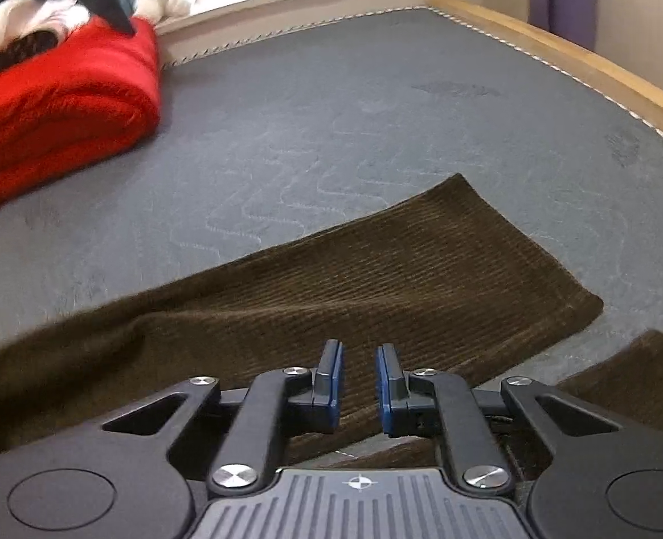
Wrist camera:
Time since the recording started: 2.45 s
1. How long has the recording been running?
2.45 seconds
2. Could you check if the spot at 281,181 is closer to the camera than 40cm?
No
3. Does the spot at 137,168 fall at a range of less than 38cm from the camera?
No
4. What's farther from the viewpoint: the red folded blanket at pixel 52,121 or the wooden bed rail at pixel 650,97?
The red folded blanket
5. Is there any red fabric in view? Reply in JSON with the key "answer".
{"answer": "yes"}
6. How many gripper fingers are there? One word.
Two
7. Measure the red folded blanket at pixel 52,121 to the wooden bed rail at pixel 650,97, straight line. [centimetres]
107.4cm
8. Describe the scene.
A dark brown ribbed cloth lies on a grey, mattress-like surface in front of an open robotic gripper. A fluffy red folded blanket sits at the upper left with some white items behind it. A wooden rail runs along the far edge at the upper right.
